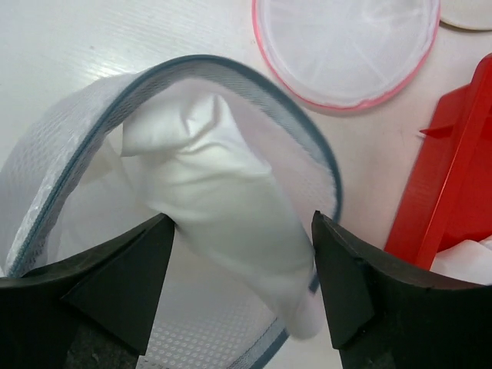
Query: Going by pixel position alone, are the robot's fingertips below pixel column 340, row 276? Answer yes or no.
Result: No.
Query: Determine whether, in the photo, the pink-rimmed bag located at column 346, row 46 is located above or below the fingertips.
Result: In the photo, the pink-rimmed bag located at column 346, row 46 is above the fingertips.
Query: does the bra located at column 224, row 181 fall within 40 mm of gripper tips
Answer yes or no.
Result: yes
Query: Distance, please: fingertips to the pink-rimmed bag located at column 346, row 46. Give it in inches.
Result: Close to 8.2 in.
